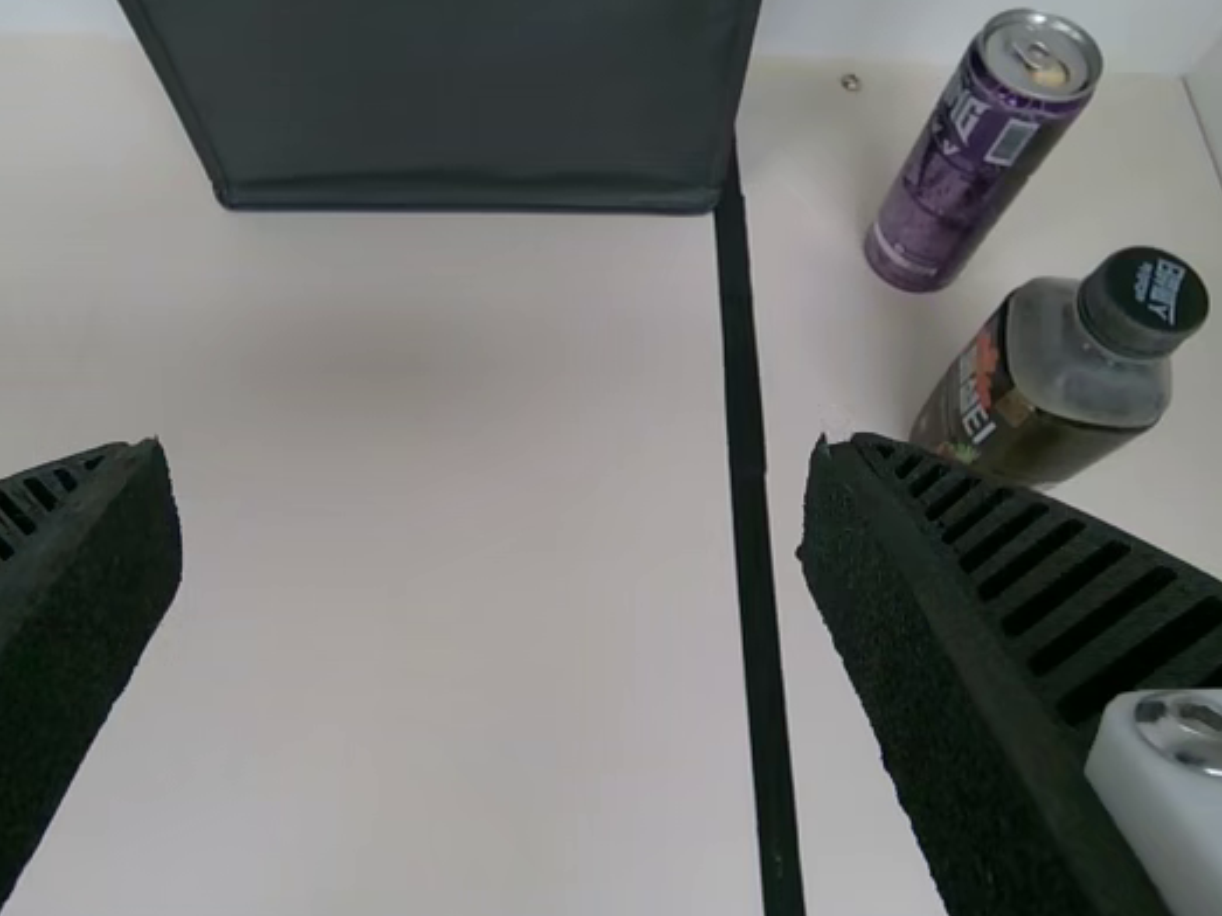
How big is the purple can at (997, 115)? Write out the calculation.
Actual size ≈ 15.5 cm
Edges: (879, 273), (1067, 22)
Apparent size = √((1067 − 879)² + (273 − 22)²) = 314 px
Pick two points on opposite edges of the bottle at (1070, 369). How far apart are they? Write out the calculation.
Actual size ≈ 7.1 cm
Edges: (998, 311), (1144, 429)
Apparent size = √((1144 − 998)² + (429 − 311)²) = 188 px
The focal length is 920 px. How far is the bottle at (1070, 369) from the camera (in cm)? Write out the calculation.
Depth = focal length × actual size ÷ apparent size = 920 × 7.1 ÷ 188 = 34.7 cm
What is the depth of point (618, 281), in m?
0.520
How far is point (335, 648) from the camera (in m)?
0.428
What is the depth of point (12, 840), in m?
0.077
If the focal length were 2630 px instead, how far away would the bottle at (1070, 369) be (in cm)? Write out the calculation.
Depth = focal length × actual size ÷ apparent size = 2630 × 7.1 ÷ 188 = 99.3 cm
